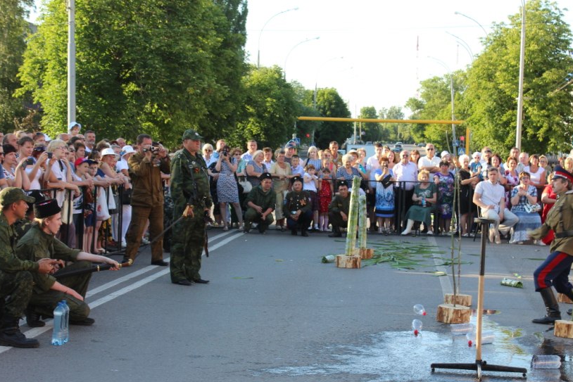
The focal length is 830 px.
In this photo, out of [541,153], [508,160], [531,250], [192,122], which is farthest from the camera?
[541,153]

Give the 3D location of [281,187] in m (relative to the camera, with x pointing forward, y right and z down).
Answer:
(20.32, -0.11, -0.09)

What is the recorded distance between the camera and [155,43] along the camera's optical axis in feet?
107

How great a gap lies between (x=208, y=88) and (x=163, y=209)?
77.1ft

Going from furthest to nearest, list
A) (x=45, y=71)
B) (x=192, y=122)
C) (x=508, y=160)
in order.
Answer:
1. (x=192, y=122)
2. (x=45, y=71)
3. (x=508, y=160)

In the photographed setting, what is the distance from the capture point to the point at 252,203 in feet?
64.0

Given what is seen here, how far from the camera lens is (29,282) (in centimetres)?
788

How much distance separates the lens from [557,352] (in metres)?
8.20

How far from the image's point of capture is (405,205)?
20684mm

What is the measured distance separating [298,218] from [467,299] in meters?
9.46

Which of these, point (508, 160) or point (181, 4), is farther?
point (181, 4)

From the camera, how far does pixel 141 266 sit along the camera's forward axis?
1357 cm

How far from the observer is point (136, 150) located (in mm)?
17050

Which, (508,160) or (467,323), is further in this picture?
(508,160)

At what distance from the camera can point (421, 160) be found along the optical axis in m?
21.1

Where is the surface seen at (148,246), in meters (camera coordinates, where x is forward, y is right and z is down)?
(16.26, -2.72, 1.09)

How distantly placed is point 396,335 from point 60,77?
79.3 ft

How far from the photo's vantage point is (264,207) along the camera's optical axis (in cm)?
1954

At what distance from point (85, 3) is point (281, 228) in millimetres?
15702

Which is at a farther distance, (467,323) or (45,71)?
(45,71)

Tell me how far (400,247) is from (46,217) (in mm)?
9919

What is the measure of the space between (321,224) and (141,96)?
15862mm

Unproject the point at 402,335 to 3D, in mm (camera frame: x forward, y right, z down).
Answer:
(8777, 1230, 1540)
